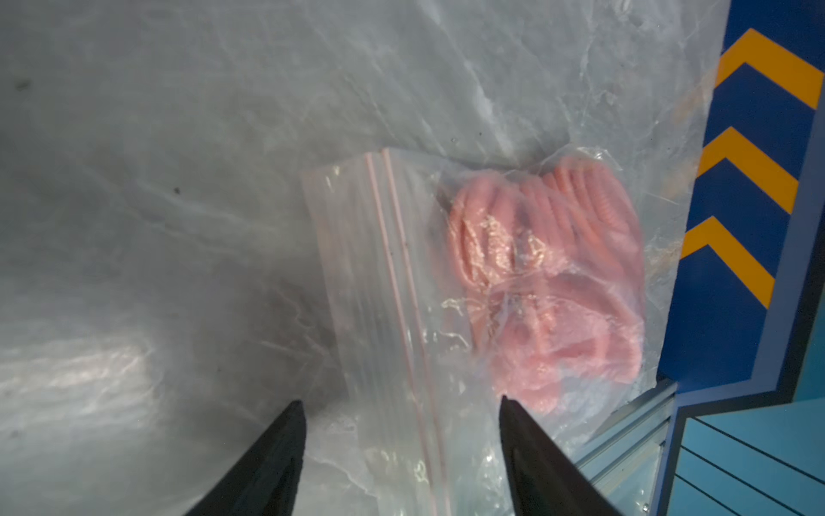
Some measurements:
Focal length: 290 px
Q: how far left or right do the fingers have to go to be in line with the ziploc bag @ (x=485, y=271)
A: 1.1 inches to the right
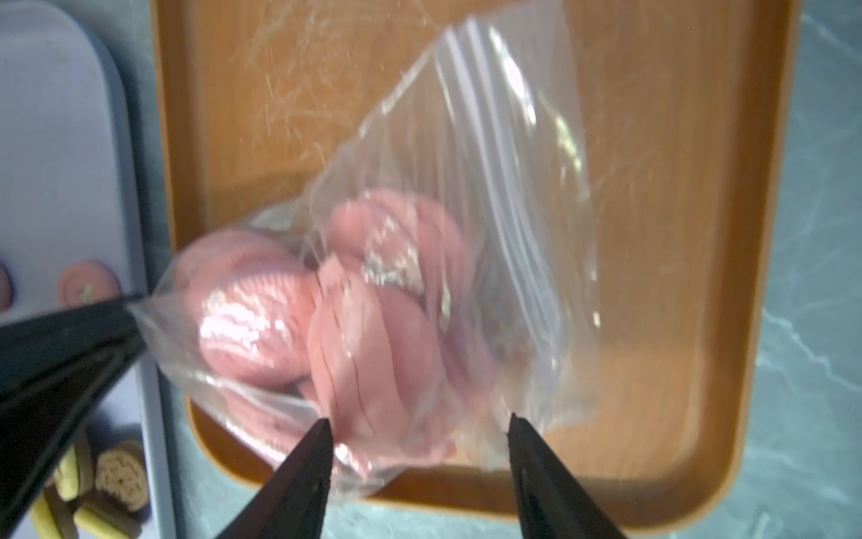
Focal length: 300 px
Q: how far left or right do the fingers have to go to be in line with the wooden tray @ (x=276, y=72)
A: 2.4 inches to the left
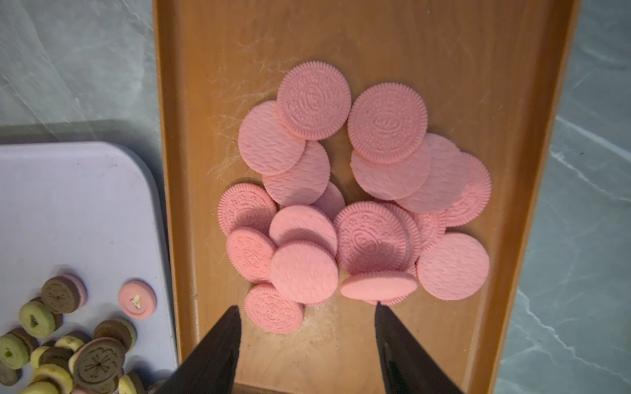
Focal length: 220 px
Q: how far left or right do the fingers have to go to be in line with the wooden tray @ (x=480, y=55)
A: 3.7 inches to the right
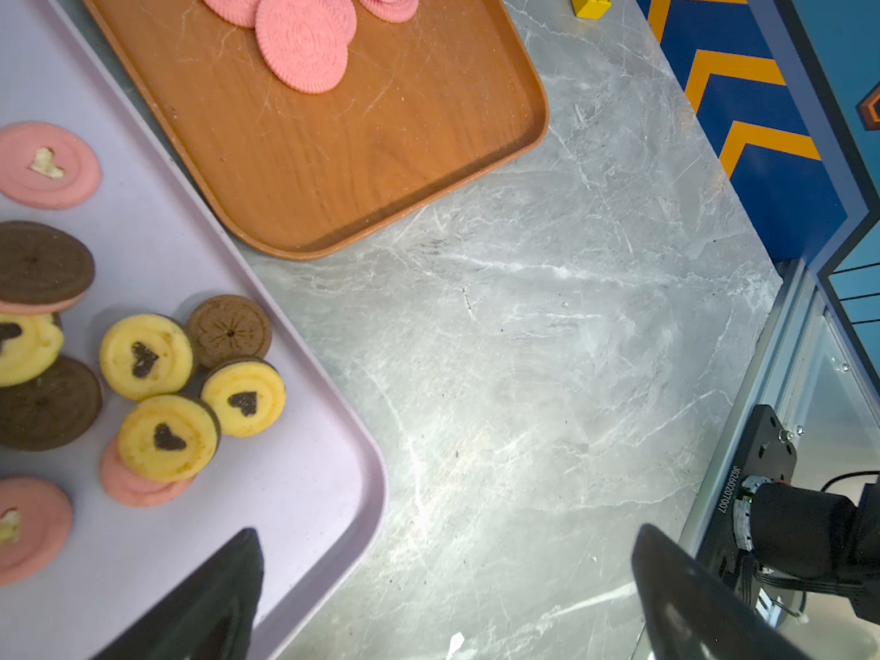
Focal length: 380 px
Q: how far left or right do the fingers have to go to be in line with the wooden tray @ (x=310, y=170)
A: 2.8 inches to the left
